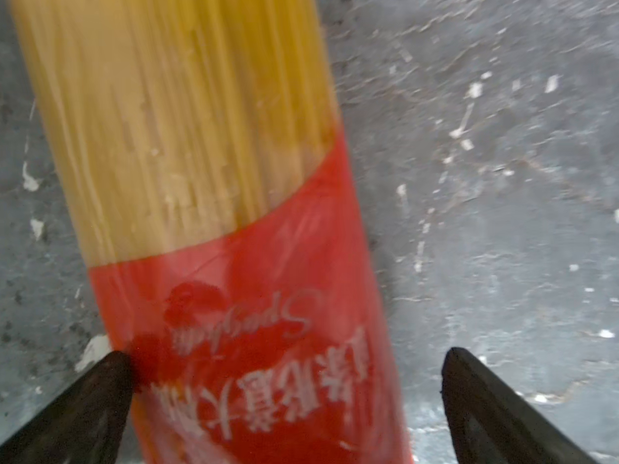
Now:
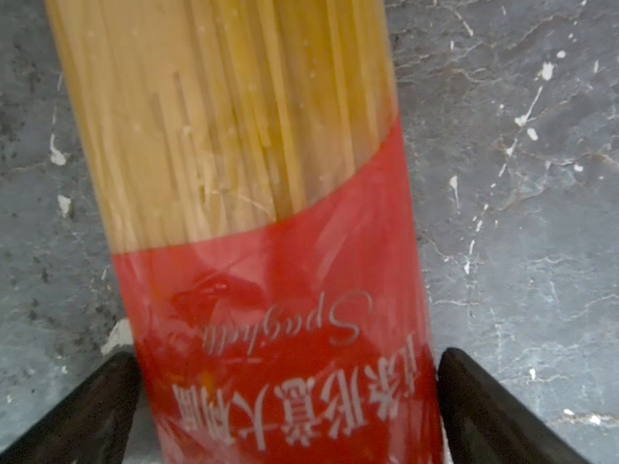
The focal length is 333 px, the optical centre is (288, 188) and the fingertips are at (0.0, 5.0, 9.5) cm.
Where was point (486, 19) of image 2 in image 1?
[420, 46]
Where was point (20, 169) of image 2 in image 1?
out of view
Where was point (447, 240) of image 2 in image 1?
[398, 242]
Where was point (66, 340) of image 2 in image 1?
[40, 360]
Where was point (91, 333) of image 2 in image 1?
[65, 352]
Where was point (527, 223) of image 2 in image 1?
[467, 223]
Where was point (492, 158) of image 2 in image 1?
[433, 167]
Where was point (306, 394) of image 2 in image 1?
[265, 384]
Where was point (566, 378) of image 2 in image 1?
[513, 362]
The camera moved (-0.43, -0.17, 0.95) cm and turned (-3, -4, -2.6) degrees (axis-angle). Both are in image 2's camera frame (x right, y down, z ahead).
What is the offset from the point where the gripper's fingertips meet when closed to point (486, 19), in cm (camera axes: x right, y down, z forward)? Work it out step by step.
Match in image 1: (420, 46)
Lens distortion: small
With the camera's turn undone = (420, 46) rotated by (3, 4, 2.6) degrees = (459, 27)
Parallax in x = 459 - 486 = -27 px
Pixels from centre = 459 - 288 = 171 px
Depth = (focal length * move right - pixels from centre * move ahead) / parallax = (333 * (-0.43) - 171 * 0.95) / (-27) = (-143.19 - 162.45) / (-27) = -305.64 / (-27) = 11.3 cm
Right of the camera ~ 6.7 cm
Down from the camera ~ -5.4 cm
From the fingertips = (right, down, depth) - fingertips = (6.7, -5.4, 11.3) - (0.0, 5.0, 9.5) = (6.7, -10.4, 1.8) cm
If I closed now, would that point be between the fingertips? no
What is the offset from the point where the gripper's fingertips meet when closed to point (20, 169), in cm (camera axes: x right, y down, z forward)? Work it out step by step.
Match in image 1: out of view, so can't triangulate
Estimated depth ~ 8.8 cm
Right of the camera = (x - centre x) * depth / focal length = (20 - 288) * 8.8 / 333 = -7.1 cm
Down from the camera = (y - centre y) * depth / focal length = (169 - 188) * 8.8 / 333 = -0.5 cm
From the fingertips = (right, down, depth) - fingertips = (-7.1, -0.5, 8.8) - (0.0, 5.0, 9.5) = (-7.1, -5.5, -0.7) cm
If I closed now, would that point be between the fingertips? no
